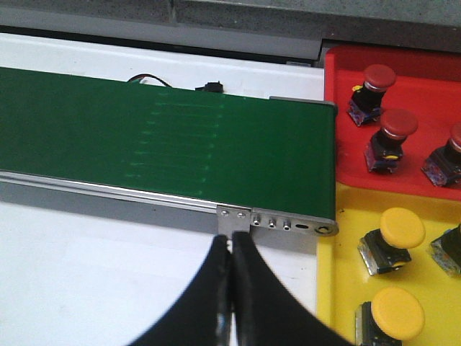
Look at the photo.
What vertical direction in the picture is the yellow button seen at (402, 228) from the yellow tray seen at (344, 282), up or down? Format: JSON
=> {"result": "up"}
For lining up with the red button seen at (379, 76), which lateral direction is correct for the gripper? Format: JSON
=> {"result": "right"}
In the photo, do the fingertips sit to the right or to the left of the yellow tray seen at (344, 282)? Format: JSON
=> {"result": "left"}
